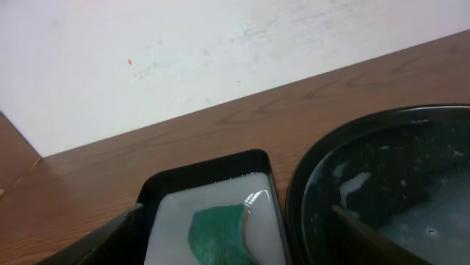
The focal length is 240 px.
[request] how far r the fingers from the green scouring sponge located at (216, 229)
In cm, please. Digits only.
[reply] 17.9
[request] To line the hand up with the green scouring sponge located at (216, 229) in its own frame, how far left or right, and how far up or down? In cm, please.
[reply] 2.2 left, then 13.5 down
